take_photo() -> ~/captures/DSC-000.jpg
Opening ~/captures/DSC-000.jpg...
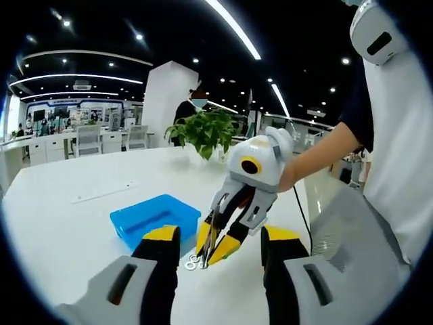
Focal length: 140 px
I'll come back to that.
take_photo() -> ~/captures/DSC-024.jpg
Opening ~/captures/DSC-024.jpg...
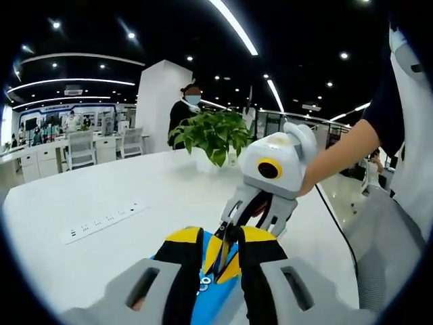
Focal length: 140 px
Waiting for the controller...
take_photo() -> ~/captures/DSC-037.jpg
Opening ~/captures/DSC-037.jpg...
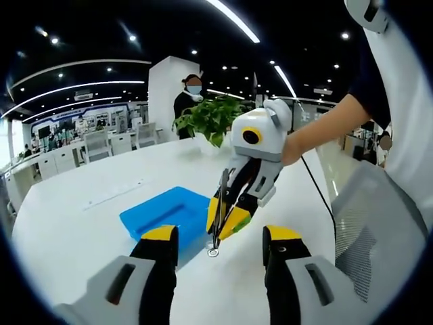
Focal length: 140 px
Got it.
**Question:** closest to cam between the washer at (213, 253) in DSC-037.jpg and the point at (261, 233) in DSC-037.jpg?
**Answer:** Looks like the washer at (213, 253) in DSC-037.jpg.

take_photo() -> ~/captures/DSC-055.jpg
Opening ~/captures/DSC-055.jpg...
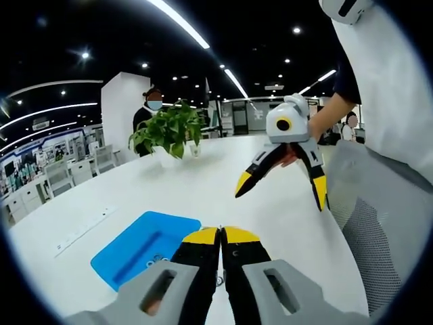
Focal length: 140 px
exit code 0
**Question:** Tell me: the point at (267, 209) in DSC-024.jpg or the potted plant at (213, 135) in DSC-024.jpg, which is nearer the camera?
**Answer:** The point at (267, 209) in DSC-024.jpg is closer to the camera.

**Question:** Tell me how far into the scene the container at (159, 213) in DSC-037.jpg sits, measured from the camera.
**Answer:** I'd say 11.4 inches.

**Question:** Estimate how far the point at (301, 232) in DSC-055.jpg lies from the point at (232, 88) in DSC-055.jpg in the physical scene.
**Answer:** Approximately 222.7 inches.

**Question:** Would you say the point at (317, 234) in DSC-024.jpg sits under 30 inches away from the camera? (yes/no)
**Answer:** yes

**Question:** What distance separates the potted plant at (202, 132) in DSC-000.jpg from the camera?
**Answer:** It's about 28.3 inches away.

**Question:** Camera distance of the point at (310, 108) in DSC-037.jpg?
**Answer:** It's about 173.2 inches away.

